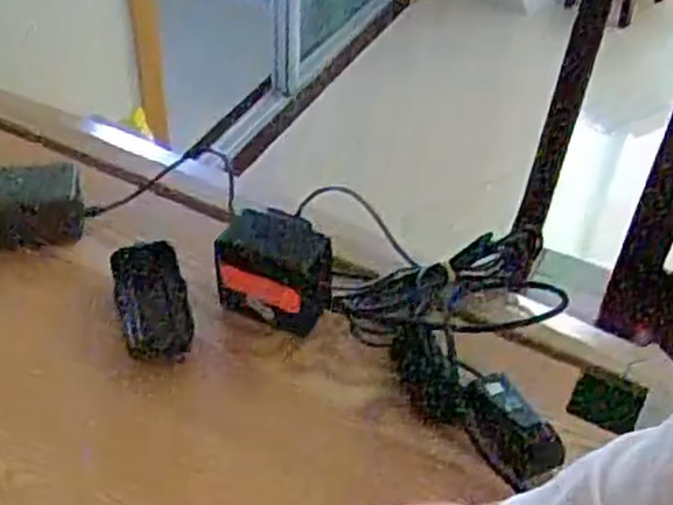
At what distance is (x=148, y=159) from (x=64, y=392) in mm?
304

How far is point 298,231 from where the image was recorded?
0.66 meters

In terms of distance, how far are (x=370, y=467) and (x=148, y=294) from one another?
0.720 ft

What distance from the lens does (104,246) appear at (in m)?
0.75

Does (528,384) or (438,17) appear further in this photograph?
(438,17)

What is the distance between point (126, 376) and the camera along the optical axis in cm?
63.9

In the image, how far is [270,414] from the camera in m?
0.62

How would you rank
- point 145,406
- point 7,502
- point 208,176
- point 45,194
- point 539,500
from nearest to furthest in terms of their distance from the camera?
1. point 539,500
2. point 7,502
3. point 145,406
4. point 45,194
5. point 208,176

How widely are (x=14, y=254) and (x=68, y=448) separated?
0.22m

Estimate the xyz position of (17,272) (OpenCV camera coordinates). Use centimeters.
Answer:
(-27.4, 1.7, 73.6)

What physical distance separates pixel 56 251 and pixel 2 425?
19.3 cm

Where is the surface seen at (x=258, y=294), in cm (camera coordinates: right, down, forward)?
(-5.9, 3.2, 65.7)

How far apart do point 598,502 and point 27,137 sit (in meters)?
0.67

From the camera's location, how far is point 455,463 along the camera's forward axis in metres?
0.60

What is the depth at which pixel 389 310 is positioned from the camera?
0.68 m

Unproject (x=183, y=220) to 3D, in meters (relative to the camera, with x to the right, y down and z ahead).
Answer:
(-0.134, -0.028, 0.758)

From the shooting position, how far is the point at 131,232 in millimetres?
754

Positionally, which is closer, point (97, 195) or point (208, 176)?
point (97, 195)

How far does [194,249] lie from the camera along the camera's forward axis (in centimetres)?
75.9

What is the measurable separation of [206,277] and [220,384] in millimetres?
155

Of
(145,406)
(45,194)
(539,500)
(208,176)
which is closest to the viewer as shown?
(539,500)

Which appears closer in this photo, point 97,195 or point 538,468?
point 538,468

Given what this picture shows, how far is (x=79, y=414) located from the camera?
2.008 feet
